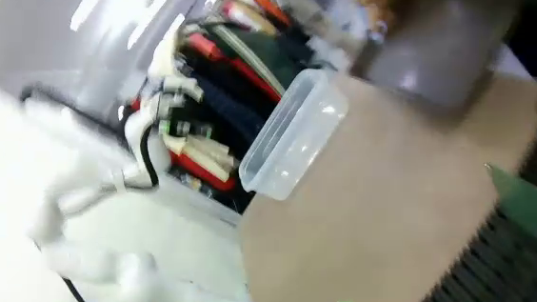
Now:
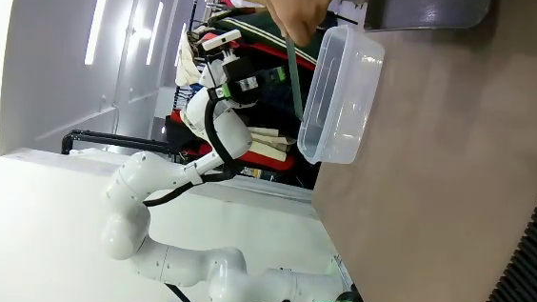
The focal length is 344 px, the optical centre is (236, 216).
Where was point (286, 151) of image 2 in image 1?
[229, 171]
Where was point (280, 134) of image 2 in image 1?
[229, 153]
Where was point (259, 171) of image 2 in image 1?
[199, 185]
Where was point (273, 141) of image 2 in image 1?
[221, 158]
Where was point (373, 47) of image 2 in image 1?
[339, 100]
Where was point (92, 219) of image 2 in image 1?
[26, 181]
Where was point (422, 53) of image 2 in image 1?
[381, 120]
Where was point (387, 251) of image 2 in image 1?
[293, 291]
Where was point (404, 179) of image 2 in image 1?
[326, 229]
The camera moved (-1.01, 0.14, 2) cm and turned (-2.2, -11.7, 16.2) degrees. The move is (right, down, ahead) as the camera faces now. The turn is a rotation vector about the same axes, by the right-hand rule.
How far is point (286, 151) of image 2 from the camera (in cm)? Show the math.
In image 1: (229, 171)
Lens distortion: small
Corrected for the turn = (229, 171) rotated by (2.2, 11.7, -16.2) degrees = (285, 151)
Shift in x = 285 − 286 = -1 px, too small to triangulate
Depth by eye ≈ 207.4 cm
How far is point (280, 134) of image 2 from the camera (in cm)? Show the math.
In image 1: (229, 153)
Lens distortion: small
Corrected for the turn = (229, 153) rotated by (2.2, 11.7, -16.2) degrees = (280, 133)
Shift in y = 133 − 134 = -1 px, too small to triangulate
Depth by eye ≈ 203.9 cm
